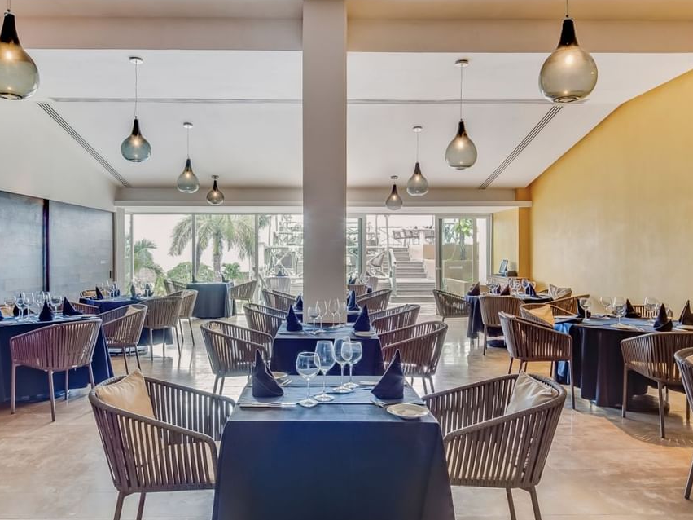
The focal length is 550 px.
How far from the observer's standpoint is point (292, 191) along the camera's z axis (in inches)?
460

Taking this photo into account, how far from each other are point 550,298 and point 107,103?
22.8ft

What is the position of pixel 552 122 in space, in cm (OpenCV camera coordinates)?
(319, -212, 879)

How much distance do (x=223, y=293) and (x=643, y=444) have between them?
7.79 metres

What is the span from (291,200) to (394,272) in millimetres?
3596

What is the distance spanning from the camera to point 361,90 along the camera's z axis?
6895mm

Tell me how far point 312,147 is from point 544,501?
3519mm

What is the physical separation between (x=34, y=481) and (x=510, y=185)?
10.7m

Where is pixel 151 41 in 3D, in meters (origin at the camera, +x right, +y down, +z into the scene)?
(-1.93, -2.15, 5.44)

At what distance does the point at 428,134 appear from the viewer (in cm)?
915

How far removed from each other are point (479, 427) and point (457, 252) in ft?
39.6

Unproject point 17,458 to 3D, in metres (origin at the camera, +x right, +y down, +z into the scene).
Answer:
(-2.21, 1.33, 3.56)

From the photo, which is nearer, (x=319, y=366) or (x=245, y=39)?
(x=319, y=366)

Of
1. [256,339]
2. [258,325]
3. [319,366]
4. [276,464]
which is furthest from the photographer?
[258,325]

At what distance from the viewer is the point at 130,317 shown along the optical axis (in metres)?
5.67

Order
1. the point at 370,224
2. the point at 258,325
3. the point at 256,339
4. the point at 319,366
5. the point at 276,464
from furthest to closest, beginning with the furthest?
1. the point at 370,224
2. the point at 258,325
3. the point at 256,339
4. the point at 319,366
5. the point at 276,464

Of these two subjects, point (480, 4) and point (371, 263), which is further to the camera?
point (371, 263)

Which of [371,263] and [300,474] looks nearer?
[300,474]

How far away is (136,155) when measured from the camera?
6.25m

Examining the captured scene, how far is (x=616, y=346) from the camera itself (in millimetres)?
4819

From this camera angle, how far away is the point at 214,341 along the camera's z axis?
4402mm

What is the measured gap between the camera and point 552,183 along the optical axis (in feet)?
35.5

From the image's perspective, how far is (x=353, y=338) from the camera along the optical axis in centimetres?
418
